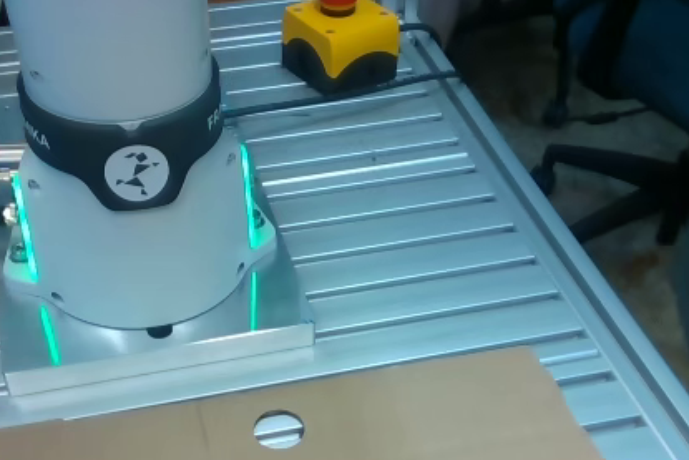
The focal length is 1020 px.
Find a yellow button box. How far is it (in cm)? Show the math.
Location: (341, 39)
Opposite edges: (283, 37), (399, 37)
Apparent size = 399 - 283 = 116 px
Physical size ~ 10.5 cm
Depth = focal length * physical size / apparent size = 1020 * 10.5 / 116 = 92.3 cm
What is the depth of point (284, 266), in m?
0.709
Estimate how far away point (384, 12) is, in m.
0.899
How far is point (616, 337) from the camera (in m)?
0.692
